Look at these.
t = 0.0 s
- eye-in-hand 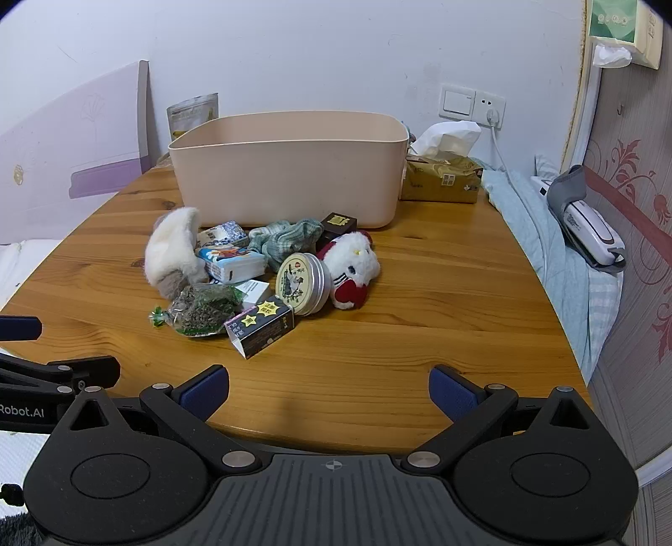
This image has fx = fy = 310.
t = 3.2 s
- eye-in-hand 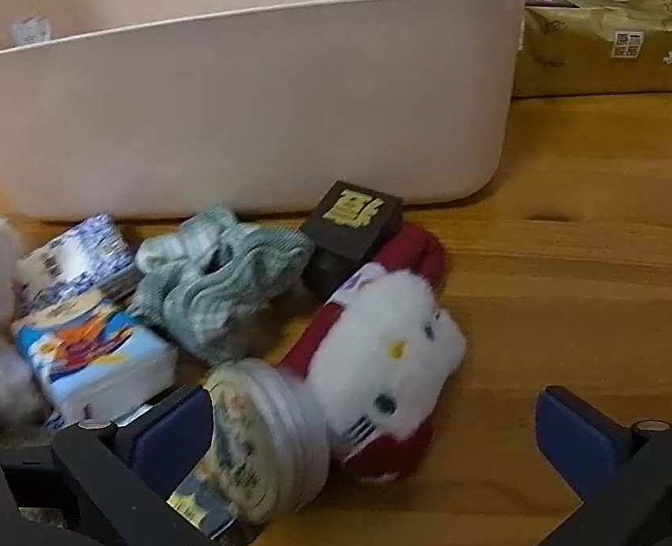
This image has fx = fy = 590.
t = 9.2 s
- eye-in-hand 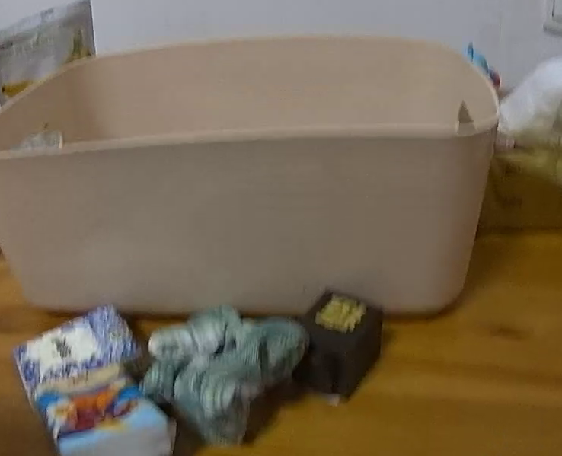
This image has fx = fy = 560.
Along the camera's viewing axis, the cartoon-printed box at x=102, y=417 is 8.8 inches out.
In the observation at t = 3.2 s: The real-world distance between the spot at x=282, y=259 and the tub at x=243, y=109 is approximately 2.6 inches.
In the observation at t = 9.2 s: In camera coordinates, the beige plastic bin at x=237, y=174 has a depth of 10.1 inches.
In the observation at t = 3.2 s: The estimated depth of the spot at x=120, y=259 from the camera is 10.4 inches.
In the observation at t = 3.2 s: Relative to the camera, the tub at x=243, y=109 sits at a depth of 9.3 inches.
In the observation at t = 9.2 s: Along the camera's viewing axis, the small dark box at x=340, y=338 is 10.2 inches out.
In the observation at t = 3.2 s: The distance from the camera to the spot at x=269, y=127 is 9.6 inches.
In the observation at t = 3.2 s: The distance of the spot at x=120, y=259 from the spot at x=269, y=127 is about 3.6 inches.
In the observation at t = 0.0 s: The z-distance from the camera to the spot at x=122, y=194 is 20.2 inches.
